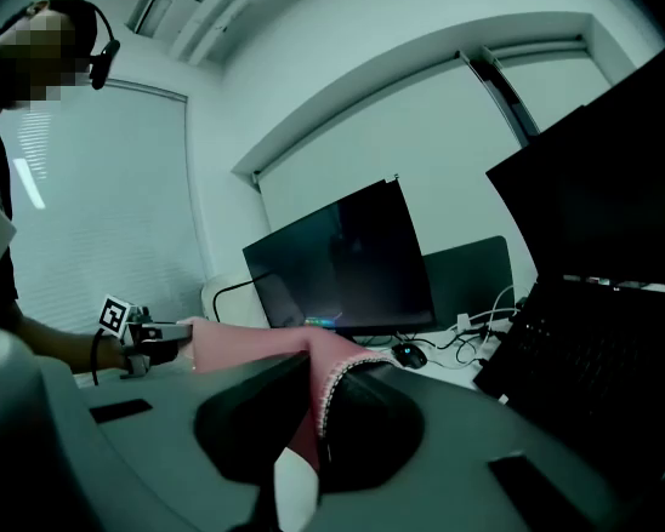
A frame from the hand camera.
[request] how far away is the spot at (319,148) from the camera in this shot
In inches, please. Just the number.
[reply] 32.0
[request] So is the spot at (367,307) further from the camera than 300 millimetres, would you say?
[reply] Yes
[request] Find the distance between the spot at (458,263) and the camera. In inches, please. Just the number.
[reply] 18.4
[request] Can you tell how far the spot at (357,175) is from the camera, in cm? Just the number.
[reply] 75.9
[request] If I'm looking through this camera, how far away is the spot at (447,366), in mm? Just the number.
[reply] 378
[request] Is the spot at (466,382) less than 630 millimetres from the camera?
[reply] Yes
